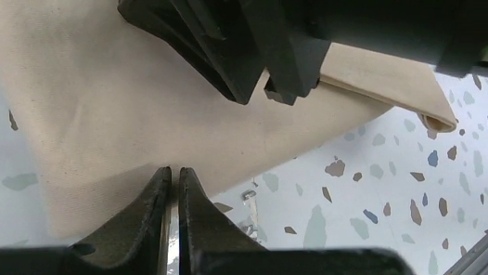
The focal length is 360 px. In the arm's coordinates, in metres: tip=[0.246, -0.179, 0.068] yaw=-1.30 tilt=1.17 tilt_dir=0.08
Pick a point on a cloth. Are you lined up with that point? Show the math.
Cloth: at (109, 108)
Going straight down, the gripper lands at: (136, 185)
Gap right in the picture ≈ -0.026 m
Gap up in the picture ≈ 0.028 m
Picture right, in the arm's axes = (cos(yaw), sin(yaw)) = (cos(-1.30), sin(-1.30)) = (0.267, -0.964)
Picture up, in the arm's axes = (-sin(yaw), cos(yaw)) = (0.964, 0.267)
Move = gap right × picture right + gap up × picture up = -0.026 × (0.267, -0.964) + 0.028 × (0.964, 0.267) = (0.020, 0.033) m
New position = tip + move = (0.246, -0.179) + (0.020, 0.033) = (0.266, -0.146) m
Distance to move = √(0.020² + 0.033²) = 0.039 m
Lined up (within 0.02 m)? 0.039 ≥ 0.02, so no
